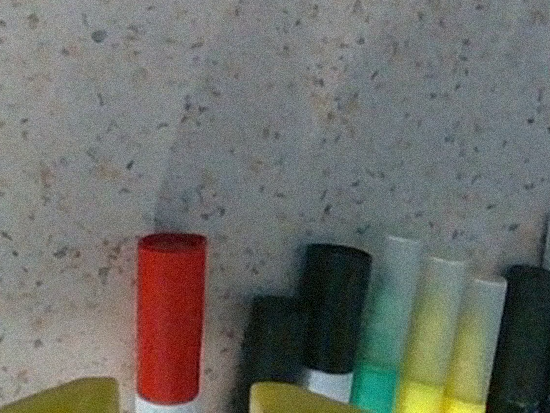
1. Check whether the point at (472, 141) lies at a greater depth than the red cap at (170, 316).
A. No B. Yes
B.
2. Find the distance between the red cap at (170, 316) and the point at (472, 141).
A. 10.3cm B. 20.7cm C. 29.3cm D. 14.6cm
A.
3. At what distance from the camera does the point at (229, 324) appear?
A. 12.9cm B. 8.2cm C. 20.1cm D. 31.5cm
C.
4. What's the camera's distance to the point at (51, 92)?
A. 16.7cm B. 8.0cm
A.
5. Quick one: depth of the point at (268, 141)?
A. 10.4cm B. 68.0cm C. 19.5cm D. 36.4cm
C.
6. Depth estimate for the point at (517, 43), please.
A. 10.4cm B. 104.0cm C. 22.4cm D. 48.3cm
C.
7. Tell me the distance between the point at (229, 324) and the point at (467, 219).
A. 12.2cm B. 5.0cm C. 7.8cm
C.
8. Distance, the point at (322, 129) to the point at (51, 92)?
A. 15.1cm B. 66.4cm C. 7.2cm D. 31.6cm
C.
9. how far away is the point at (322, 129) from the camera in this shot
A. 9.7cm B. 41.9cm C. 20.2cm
C.
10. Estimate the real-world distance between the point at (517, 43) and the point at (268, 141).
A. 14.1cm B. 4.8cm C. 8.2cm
C.
